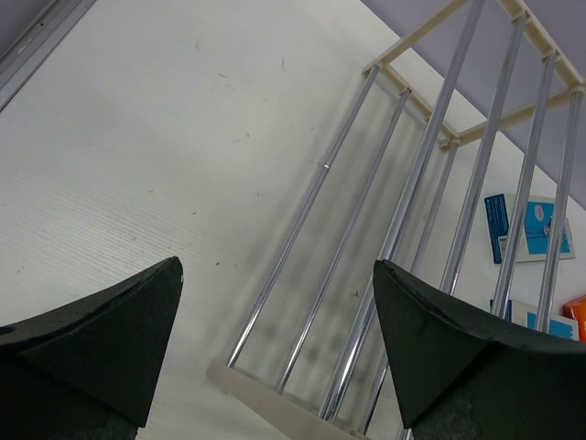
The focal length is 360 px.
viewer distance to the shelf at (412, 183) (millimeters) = 290
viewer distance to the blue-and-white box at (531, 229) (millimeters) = 591
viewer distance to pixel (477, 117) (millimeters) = 629
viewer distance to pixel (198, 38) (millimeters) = 399
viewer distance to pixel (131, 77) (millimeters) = 357
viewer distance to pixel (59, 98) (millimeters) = 323
